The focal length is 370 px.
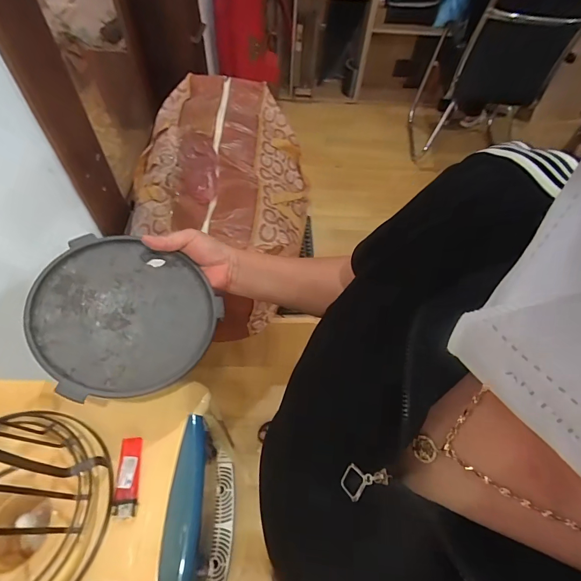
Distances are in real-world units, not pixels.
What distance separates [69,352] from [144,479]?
0.522 ft

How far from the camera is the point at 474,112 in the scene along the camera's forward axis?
244.6 centimetres

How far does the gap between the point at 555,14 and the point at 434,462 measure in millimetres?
2384

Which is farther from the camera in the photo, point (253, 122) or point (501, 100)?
point (501, 100)

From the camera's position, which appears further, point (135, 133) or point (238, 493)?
point (135, 133)

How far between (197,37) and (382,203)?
125.2 cm

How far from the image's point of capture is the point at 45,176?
71.6 centimetres

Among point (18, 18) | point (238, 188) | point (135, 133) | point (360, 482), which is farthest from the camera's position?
point (135, 133)

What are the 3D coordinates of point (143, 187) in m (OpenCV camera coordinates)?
(-0.382, -0.269, 0.952)

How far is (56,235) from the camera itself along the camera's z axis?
0.76 m

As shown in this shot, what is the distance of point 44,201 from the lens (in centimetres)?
72.6

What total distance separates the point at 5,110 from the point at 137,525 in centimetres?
68.0

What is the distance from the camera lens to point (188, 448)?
1.420 feet

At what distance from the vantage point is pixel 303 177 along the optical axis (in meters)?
1.20

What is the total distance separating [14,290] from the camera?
69.8 centimetres

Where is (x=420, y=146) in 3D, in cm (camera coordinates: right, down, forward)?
(81.3, -90.0, 227.6)

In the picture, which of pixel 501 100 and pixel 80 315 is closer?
pixel 80 315

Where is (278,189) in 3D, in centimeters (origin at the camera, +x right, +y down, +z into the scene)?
(-3.4, -28.5, 103.3)

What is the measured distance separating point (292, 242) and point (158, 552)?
2.351ft

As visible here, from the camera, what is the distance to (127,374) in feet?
1.22

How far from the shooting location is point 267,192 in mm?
989

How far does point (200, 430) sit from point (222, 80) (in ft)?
3.65

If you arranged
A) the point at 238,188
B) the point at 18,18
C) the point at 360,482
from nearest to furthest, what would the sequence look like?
the point at 360,482 < the point at 18,18 < the point at 238,188
